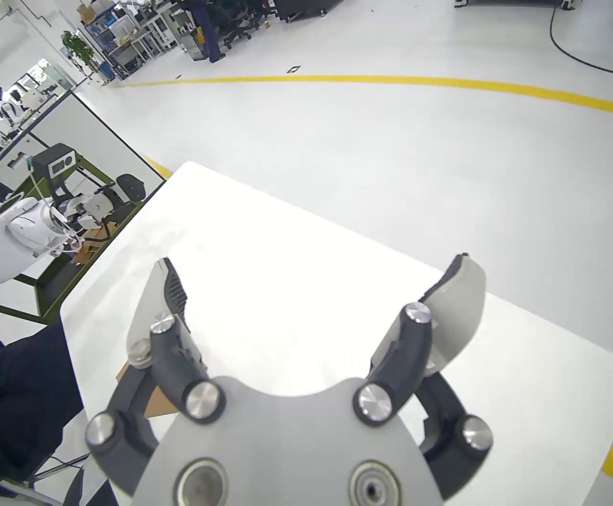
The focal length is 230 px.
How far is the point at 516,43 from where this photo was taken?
148.5 centimetres

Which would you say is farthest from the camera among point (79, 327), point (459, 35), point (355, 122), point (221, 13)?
point (221, 13)

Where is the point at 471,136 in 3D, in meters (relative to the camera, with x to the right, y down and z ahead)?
(0.952, -0.570, 1.187)

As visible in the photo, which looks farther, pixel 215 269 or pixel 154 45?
pixel 154 45

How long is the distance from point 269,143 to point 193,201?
4.563ft

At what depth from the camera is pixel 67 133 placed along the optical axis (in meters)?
1.264

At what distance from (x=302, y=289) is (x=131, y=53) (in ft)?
22.540

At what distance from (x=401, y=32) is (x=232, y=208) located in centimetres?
283.6

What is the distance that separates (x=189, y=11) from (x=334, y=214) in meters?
4.138

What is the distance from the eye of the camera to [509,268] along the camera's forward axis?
807 millimetres

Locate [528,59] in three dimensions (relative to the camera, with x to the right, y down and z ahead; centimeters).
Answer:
(157.7, -123.6, 134.7)

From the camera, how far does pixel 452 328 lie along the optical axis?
75mm

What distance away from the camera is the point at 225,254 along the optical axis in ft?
1.605

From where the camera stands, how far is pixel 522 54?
1402mm

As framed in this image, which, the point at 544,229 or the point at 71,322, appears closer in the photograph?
the point at 71,322

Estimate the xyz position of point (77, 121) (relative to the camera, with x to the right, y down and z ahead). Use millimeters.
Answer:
(-1348, -721, 1288)

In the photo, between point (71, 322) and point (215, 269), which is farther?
point (71, 322)

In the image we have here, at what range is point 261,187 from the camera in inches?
62.31

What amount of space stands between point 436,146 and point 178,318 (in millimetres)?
1523

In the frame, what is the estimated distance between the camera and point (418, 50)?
1.864 metres

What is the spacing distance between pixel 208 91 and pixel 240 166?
1.933 m

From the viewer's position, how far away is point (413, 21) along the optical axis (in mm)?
2205

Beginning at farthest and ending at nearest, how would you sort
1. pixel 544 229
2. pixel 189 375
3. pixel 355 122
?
pixel 355 122, pixel 544 229, pixel 189 375
